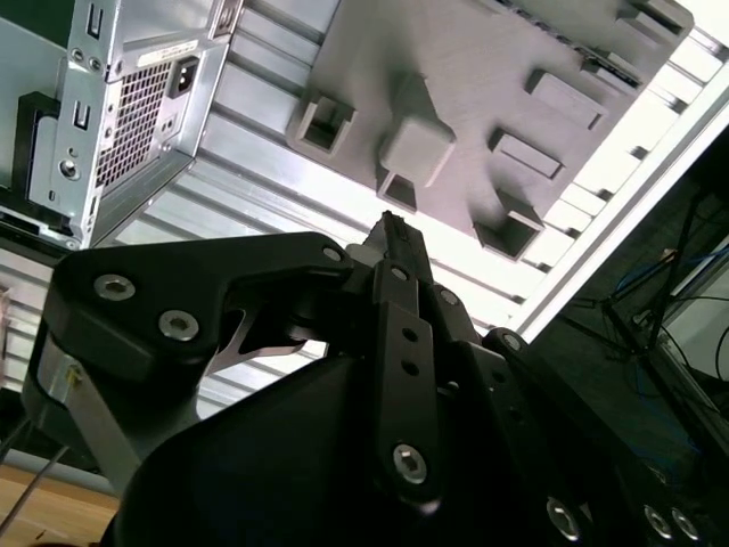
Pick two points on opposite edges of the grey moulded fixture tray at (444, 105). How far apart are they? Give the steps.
Physical span ≈ 24.6 cm
Edges: (291, 121), (619, 121)
Span in pixels = 619 − 291 = 328 px
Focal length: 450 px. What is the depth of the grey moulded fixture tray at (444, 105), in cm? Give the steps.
Distance = focal length × physical span / span in pixels = 450 × 24.6 / 328 = 33.8 cm
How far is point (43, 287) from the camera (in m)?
0.44
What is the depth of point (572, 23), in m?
0.30
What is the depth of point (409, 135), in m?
0.21
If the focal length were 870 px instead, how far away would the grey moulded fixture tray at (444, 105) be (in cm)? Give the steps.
Distance = focal length × physical span / span in pixels = 870 × 24.6 / 328 = 65.2 cm
